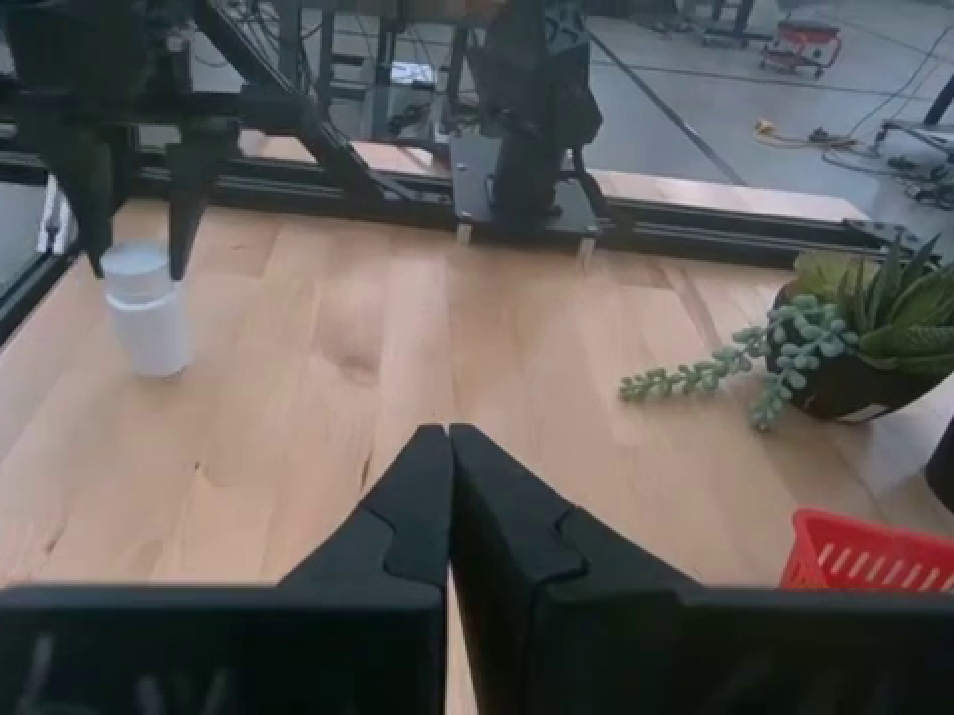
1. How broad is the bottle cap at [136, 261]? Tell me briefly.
The bottle cap at [136, 261] measures 3.2 centimeters across.
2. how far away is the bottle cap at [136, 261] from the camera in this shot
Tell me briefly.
The range from the camera to the bottle cap at [136, 261] is 33.1 centimeters.
